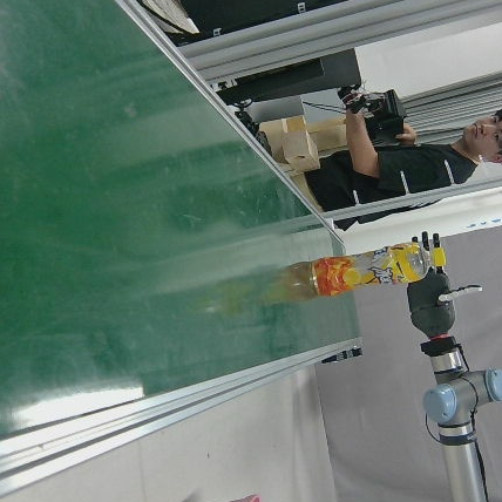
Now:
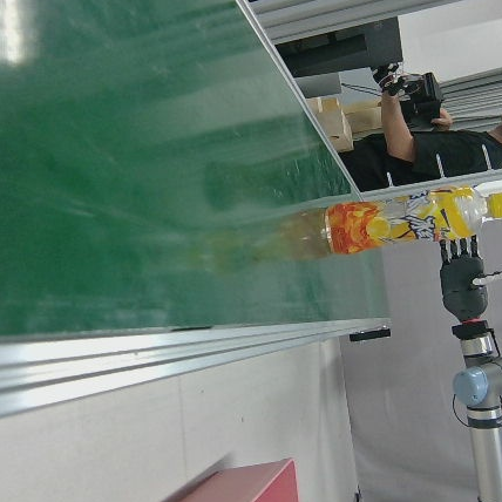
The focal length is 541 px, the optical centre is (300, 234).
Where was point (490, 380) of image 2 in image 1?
[459, 396]
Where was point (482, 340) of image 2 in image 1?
[451, 356]
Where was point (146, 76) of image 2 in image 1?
[50, 162]
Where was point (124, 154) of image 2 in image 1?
[23, 249]
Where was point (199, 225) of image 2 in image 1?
[119, 300]
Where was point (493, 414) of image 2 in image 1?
[463, 430]
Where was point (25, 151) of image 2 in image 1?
out of view
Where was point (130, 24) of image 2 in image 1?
[31, 112]
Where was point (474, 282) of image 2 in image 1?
[440, 298]
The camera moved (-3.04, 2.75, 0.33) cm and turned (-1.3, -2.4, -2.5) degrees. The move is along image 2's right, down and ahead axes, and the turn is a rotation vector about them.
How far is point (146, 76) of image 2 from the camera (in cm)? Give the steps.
In image 1: (50, 162)
Lens distortion: small
Without the rotation = (50, 162) rotated by (1.3, 2.4, 2.5) degrees = (80, 141)
Parallax in x = 80 - 146 = -66 px
Pixels from centre = 80 - 300 = -220 px
Depth = (focal length * move right - pixels from centre * move ahead) / parallax = (541 * (-3.04) - (-220) * 0.33) / (-66) = (-1644.64 - (-72.6)) / (-66) = -1572.04 / (-66) = 23.8 cm
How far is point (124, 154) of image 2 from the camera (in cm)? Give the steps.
In image 1: (23, 249)
Lens distortion: small
Without the rotation = (23, 249) rotated by (1.3, 2.4, 2.5) degrees = (51, 225)
Parallax in x = 51 - 124 = -73 px
Pixels from centre = 51 - 300 = -249 px
Depth = (focal length * move right - pixels from centre * move ahead) / parallax = (541 * (-3.04) - (-249) * 0.33) / (-73) = (-1644.64 - (-82.17)) / (-73) = -1562.47 / (-73) = 21.4 cm
